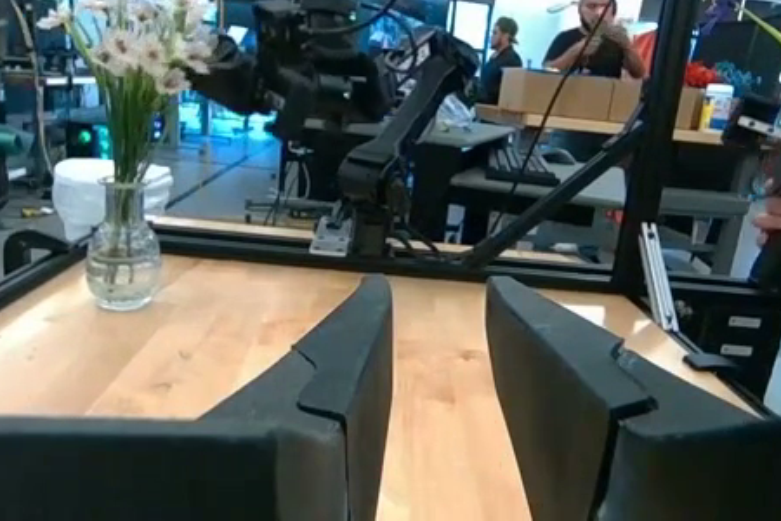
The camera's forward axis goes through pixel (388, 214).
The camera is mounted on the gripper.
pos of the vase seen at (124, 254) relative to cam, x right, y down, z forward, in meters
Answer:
[-0.267, 0.040, 0.566]
